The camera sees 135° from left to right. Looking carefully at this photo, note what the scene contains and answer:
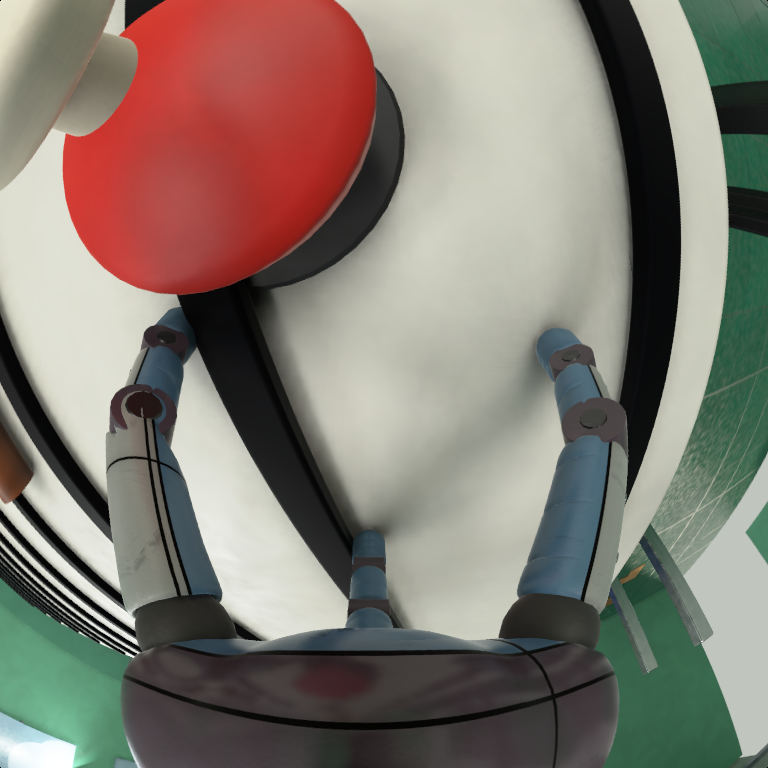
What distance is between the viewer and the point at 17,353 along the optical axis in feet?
0.36

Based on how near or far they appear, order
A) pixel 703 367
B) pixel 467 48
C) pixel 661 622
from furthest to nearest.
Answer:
pixel 661 622, pixel 703 367, pixel 467 48

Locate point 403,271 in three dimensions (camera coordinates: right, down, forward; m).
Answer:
(0.007, -0.039, 0.109)

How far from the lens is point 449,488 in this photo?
161 mm

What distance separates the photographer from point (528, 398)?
13.6 centimetres

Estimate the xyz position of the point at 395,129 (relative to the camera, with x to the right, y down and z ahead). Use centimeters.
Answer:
(0.4, -8.0, 8.1)

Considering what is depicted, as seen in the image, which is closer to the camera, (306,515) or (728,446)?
(306,515)

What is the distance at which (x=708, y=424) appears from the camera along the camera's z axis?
134.2cm

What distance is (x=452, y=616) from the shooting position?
10.00 inches

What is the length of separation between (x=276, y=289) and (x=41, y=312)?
14.3 centimetres

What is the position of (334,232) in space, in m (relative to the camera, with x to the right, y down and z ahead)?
(-0.016, -0.049, 0.097)

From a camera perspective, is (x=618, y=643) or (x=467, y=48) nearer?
(x=467, y=48)

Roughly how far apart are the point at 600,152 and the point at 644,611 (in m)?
5.87

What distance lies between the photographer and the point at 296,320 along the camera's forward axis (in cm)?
11.6

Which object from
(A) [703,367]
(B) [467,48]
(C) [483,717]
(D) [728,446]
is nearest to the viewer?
(C) [483,717]

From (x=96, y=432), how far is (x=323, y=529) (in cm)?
14.6

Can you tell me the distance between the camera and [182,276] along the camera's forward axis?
0.06 metres

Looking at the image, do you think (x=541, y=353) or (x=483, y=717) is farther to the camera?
(x=541, y=353)

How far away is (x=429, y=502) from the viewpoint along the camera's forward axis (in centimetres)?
16.5

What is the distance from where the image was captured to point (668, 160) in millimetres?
71

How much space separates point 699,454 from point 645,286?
2.54 meters

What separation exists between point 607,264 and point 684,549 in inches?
180.34

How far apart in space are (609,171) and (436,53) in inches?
3.12
